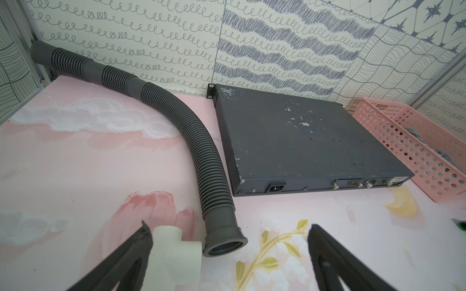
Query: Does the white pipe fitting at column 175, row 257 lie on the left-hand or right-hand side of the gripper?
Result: Left
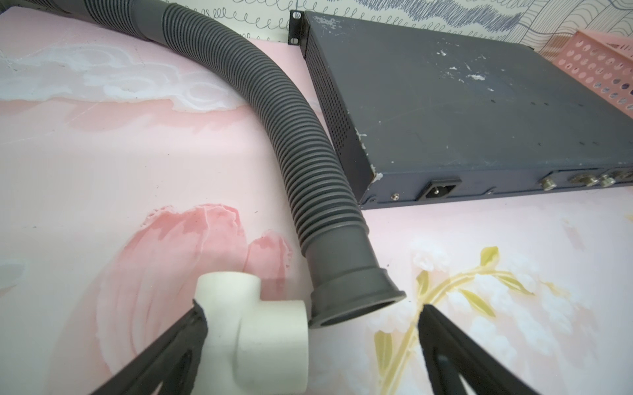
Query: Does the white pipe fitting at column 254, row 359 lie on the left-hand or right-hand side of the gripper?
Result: Left
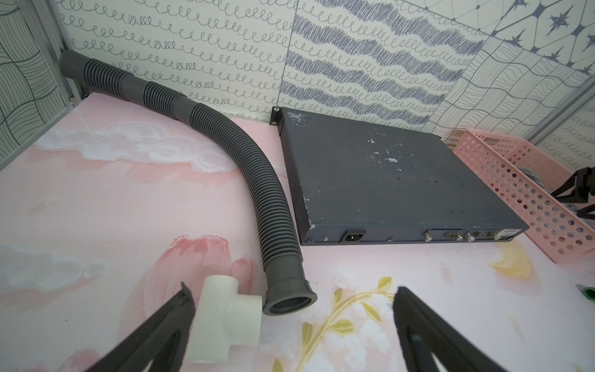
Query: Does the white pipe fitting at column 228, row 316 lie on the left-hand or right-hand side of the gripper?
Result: Left
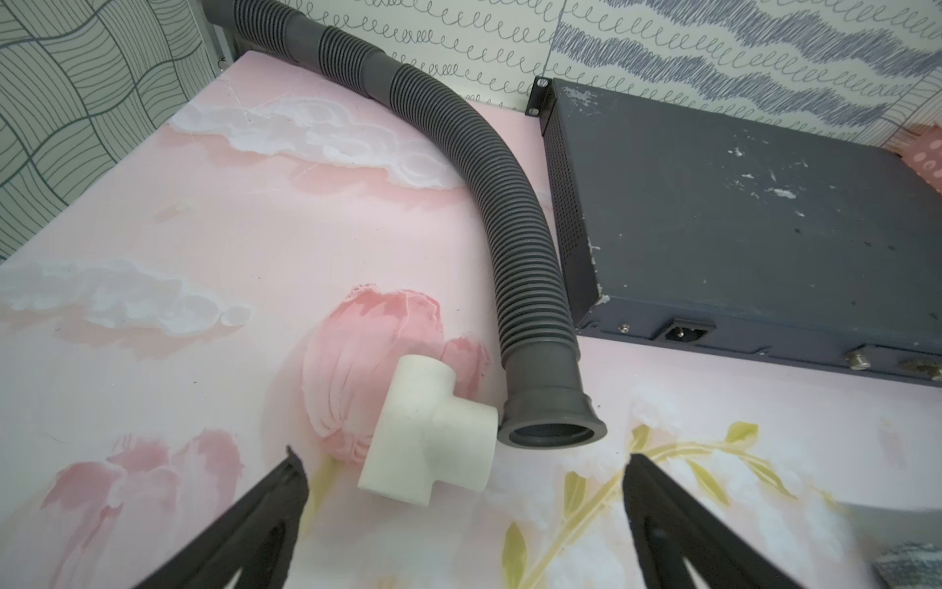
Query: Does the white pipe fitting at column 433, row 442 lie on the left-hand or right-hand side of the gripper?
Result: Left
